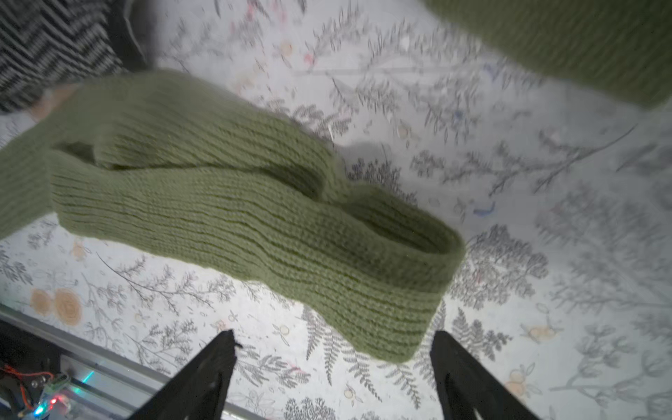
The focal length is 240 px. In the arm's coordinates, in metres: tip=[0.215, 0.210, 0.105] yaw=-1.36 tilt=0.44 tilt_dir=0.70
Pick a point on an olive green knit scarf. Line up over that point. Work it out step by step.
Olive green knit scarf: pixel (162, 167)
Going straight down, the gripper lands at: (360, 269)
Gap right in the image: about -0.170 m
Gap up in the image: about 0.076 m
Image right, in the arm's axes = (cos(yaw), sin(yaw)) = (cos(-1.36), sin(-1.36)) = (0.209, -0.978)
Image up, in the arm's axes = (-sin(yaw), cos(yaw)) = (0.978, 0.209)
Move = gap right * image right + gap up * image up = -0.170 * (0.209, -0.978) + 0.076 * (0.978, 0.209) = (0.039, 0.182) m
New position = tip + move = (0.215, 0.210) + (0.039, 0.182) = (0.254, 0.392) m
Distance to move = sqrt(0.039^2 + 0.182^2) = 0.186 m
Lined up already (within 0.02 m)? 0.186 >= 0.02, so no
